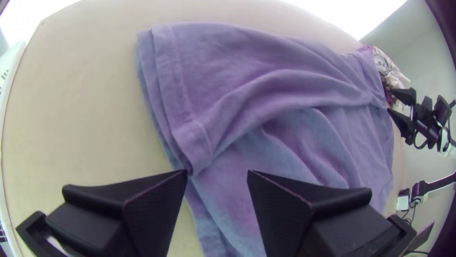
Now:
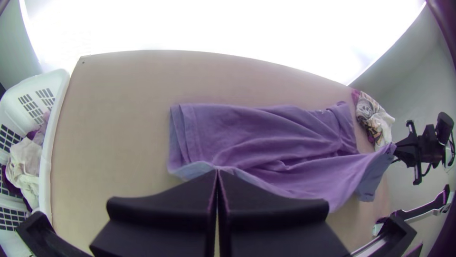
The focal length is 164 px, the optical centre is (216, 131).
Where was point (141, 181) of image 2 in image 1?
[88, 154]
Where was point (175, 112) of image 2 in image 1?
[142, 38]
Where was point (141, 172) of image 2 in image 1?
[87, 138]
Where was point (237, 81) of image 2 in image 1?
[236, 7]
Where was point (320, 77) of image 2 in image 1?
[332, 23]
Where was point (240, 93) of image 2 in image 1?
[242, 18]
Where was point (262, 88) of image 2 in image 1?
[271, 18]
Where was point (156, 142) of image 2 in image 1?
[111, 86]
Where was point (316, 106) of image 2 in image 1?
[336, 50]
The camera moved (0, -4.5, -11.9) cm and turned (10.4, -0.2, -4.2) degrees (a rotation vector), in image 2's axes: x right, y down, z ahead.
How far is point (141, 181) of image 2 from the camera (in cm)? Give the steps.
In image 1: (88, 154)
Lens distortion: too large to triangulate
Depth by eye ≈ 22.8 cm
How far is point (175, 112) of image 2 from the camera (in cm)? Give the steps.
In image 1: (142, 38)
Lens distortion: too large to triangulate
Depth by eye ≈ 28.1 cm
